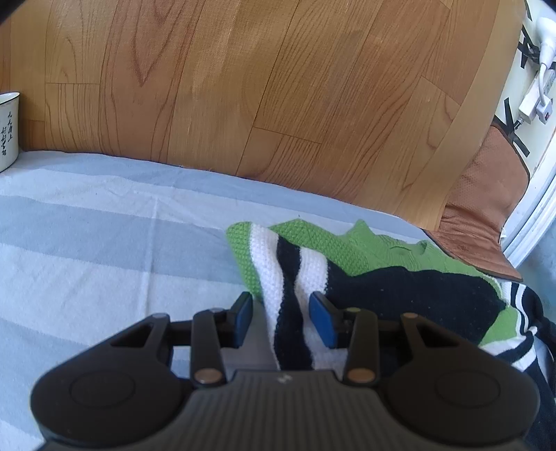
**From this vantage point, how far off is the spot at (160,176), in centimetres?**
24.4

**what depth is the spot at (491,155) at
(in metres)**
0.340

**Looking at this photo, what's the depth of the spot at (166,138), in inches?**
9.7

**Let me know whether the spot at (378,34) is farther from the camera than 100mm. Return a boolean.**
True

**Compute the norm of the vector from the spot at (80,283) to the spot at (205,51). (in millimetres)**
225

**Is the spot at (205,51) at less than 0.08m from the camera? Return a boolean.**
False

